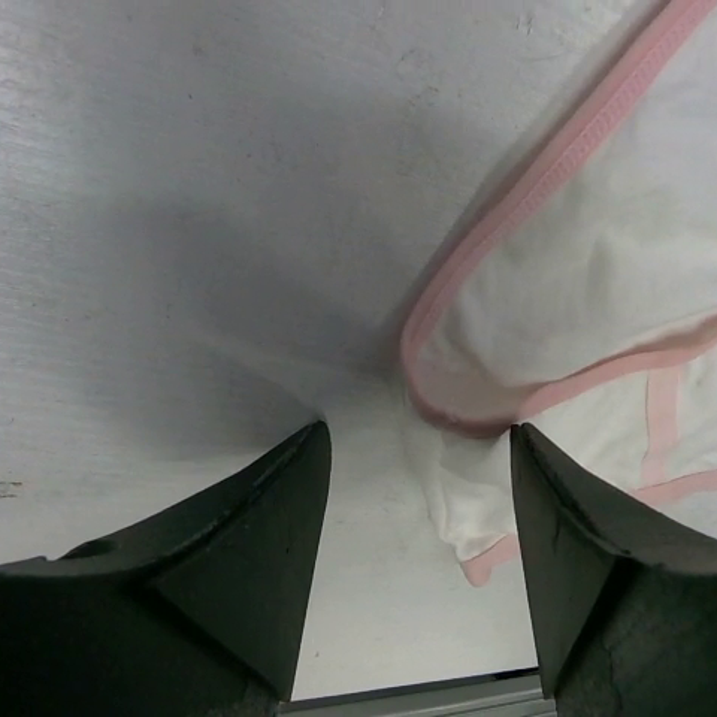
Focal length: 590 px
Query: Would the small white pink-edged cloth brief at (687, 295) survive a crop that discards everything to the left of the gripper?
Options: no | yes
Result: yes
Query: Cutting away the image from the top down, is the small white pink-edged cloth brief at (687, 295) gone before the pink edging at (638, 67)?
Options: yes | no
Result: no
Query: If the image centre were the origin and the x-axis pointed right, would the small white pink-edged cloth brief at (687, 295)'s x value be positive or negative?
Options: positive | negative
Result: positive
